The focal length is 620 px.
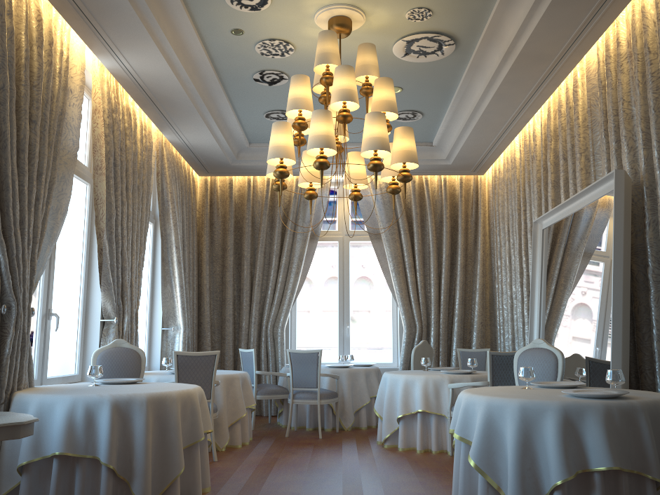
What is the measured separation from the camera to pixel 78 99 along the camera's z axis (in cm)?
613

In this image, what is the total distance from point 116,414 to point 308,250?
660 centimetres

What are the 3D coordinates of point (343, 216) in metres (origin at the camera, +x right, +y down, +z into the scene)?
(0.24, -0.56, 11.15)

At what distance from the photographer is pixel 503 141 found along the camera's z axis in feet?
29.3

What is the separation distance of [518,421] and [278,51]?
4594 mm

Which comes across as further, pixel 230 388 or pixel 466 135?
pixel 466 135

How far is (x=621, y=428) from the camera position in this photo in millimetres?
3812

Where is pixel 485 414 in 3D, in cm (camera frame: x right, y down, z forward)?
(104, 112, 419)

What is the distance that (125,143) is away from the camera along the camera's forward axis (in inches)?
292

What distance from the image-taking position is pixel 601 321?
541 centimetres

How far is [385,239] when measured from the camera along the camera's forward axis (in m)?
10.6

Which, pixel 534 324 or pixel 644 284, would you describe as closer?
pixel 644 284

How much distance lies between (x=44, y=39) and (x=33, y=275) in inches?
83.6

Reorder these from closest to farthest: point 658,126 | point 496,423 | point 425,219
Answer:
point 496,423 → point 658,126 → point 425,219

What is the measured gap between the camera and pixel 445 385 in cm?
687

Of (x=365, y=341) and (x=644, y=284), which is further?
(x=365, y=341)

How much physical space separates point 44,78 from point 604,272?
5.17m

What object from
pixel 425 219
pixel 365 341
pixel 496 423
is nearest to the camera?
pixel 496 423

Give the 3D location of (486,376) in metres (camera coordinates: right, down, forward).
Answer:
(1.76, 1.45, 7.01)

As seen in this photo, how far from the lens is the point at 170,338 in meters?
9.39

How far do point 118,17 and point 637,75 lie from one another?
4.59m

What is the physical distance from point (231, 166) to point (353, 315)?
317 inches

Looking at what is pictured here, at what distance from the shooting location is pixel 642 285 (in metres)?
5.32
